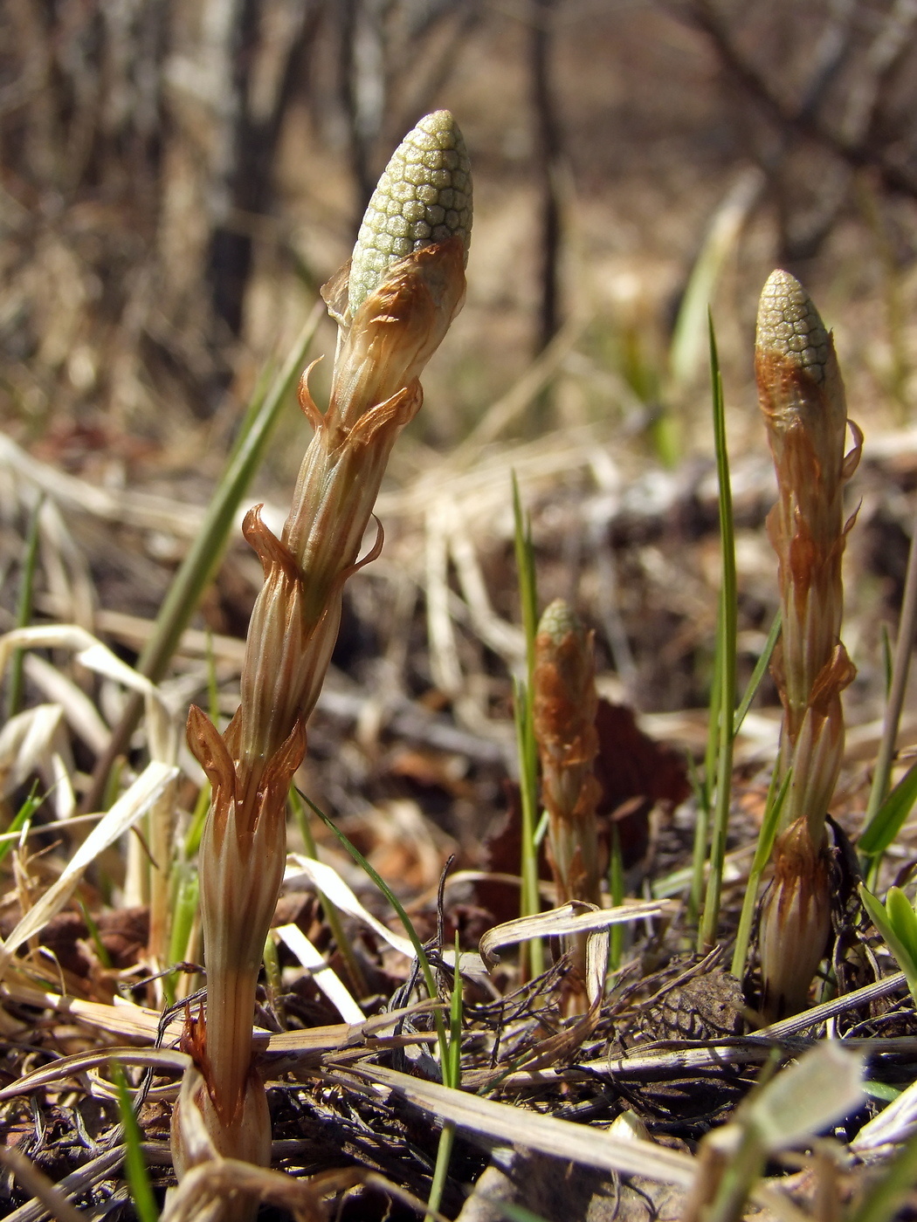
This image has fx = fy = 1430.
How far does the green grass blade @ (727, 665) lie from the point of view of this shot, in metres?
0.193 metres
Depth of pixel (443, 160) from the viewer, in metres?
0.150 metres
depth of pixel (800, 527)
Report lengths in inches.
6.9 inches
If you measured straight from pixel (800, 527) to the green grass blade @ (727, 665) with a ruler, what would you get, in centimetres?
2.6 centimetres
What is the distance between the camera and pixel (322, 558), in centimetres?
15.8 centimetres
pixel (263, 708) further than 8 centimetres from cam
yes
